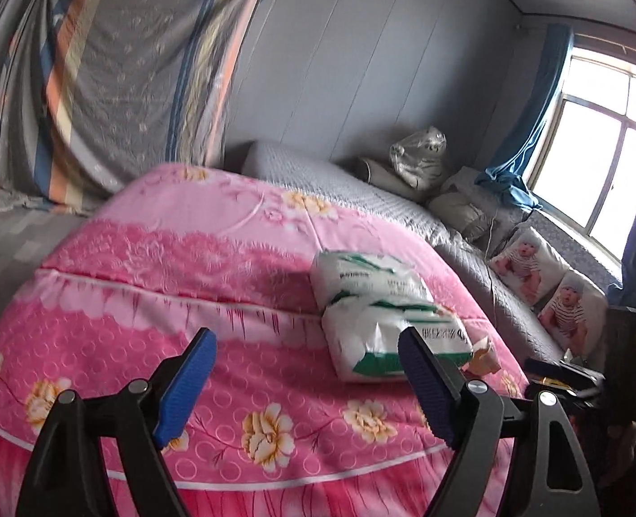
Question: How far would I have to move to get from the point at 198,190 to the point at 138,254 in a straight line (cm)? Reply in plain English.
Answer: The real-world distance between the point at 198,190 and the point at 138,254 is approximately 22.7 centimeters.

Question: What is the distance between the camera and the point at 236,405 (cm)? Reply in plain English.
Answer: Seen from the camera, the point at 236,405 lies at a depth of 18.0 centimeters.

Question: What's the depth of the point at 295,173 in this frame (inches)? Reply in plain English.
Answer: The distance from the camera to the point at 295,173 is 50.7 inches.

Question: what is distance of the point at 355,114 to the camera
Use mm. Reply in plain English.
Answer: The estimated depth of the point at 355,114 from the camera is 1837 millimeters.

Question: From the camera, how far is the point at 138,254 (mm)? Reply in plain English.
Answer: The point at 138,254 has a depth from the camera of 271 millimeters.

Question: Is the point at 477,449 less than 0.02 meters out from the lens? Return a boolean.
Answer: False

